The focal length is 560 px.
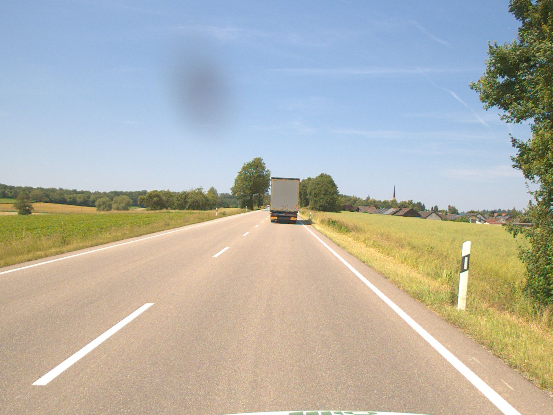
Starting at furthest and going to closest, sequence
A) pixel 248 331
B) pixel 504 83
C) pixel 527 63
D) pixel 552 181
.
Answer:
1. pixel 504 83
2. pixel 527 63
3. pixel 552 181
4. pixel 248 331

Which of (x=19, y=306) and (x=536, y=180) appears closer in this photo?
(x=19, y=306)

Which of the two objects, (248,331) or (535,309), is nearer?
(248,331)

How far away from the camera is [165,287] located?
34.6 ft

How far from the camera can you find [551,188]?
10.5 m

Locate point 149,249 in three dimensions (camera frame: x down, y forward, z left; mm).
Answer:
(1346, 18820, 4211)

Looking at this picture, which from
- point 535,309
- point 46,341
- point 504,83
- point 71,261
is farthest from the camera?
point 71,261

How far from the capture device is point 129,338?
256 inches

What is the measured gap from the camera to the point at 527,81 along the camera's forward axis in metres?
12.0

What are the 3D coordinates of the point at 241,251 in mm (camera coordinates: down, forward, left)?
(1410, 18745, 1164)

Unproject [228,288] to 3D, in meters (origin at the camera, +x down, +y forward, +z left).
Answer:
(1.45, 10.50, 0.90)

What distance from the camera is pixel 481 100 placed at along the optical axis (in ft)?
45.8

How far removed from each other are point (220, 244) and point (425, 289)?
13.0 meters

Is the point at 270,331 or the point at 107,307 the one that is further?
the point at 107,307

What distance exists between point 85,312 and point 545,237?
28.0 ft

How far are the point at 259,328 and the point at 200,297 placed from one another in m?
2.66

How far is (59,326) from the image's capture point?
281 inches

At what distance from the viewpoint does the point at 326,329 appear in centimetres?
704

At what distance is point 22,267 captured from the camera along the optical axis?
514 inches

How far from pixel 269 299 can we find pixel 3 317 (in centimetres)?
388

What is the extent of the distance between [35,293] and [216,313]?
3.65m

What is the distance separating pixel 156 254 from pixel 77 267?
4051 millimetres

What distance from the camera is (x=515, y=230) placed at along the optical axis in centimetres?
1243
